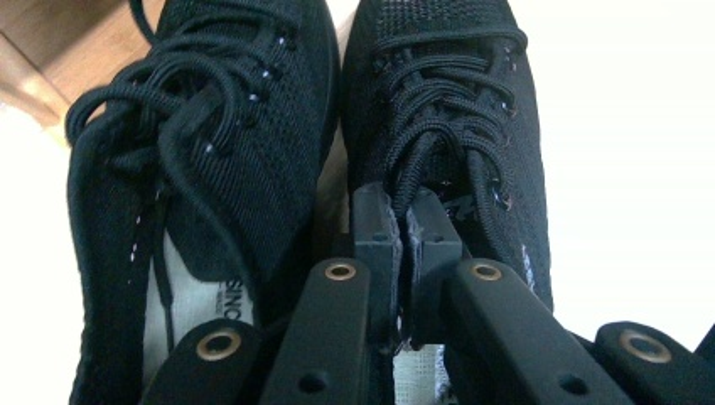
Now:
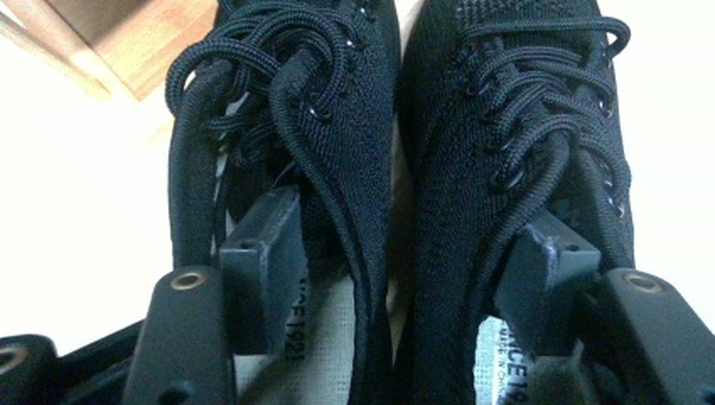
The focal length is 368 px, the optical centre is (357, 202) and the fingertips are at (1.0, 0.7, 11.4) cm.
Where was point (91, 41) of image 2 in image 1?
[41, 66]
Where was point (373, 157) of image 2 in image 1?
[286, 181]
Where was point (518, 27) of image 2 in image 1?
[424, 39]
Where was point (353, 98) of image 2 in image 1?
[264, 127]
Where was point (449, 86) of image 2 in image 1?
[370, 96]
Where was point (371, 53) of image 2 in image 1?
[291, 79]
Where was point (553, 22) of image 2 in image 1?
[457, 32]
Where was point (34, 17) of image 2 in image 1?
out of view
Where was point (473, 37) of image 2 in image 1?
[384, 50]
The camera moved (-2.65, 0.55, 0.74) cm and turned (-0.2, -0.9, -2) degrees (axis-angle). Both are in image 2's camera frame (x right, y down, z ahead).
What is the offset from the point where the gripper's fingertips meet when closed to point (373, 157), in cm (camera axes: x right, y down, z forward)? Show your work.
Same point in image 1: (286, 181)
Lens distortion: small
With the camera's turn undone = (286, 181) rotated by (0.2, 0.9, 2) degrees = (293, 177)
Shift in x = 293 − 373 = -80 px
Pixels from centre = 293 − 357 = -64 px
Depth = (focal length × move right − pixels from centre × move ahead) ÷ shift = (368 × (-2.65) − (-64) × 0.74) ÷ (-80) = (-975.2 − (-47.36)) ÷ (-80) = -927.84 ÷ (-80) = 11.6 cm
Right of the camera = (x − centre x) × depth ÷ focal length = (373 − 357) × 11.6 ÷ 368 = 0.5 cm
Down from the camera = (y − centre y) × depth ÷ focal length = (157 − 202) × 11.6 ÷ 368 = -1.4 cm
From the fingertips = (right, down, depth) − fingertips = (0.5, -1.4, 11.6) − (1.0, 0.7, 11.4) = (-0.5, -2.1, 0.2) cm
Is that point where the fingertips would close? no
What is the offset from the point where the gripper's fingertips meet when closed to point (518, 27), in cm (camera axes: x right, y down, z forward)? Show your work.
Same point in image 1: (424, 39)
Lens distortion: small
With the camera's turn undone = (424, 39) rotated by (0.2, 0.9, 2) degrees = (436, 40)
Shift in x = 436 − 518 = -82 px
Pixels from centre = 436 − 357 = 79 px
Depth = (focal length × move right − pixels from centre × move ahead) ÷ shift = (368 × (-2.65) − 79 × 0.74) ÷ (-82) = (-975.2 − 58.46) ÷ (-82) = -1033.66 ÷ (-82) = 12.6 cm
Right of the camera = (x − centre x) × depth ÷ focal length = (518 − 357) × 12.6 ÷ 368 = 5.5 cm
Down from the camera = (y − centre y) × depth ÷ focal length = (27 − 202) × 12.6 ÷ 368 = -6.0 cm
From the fingertips = (right, down, depth) − fingertips = (5.5, -6.0, 12.6) − (1.0, 0.7, 11.4) = (4.5, -6.7, 1.2) cm
Is that point where the fingertips would close? no
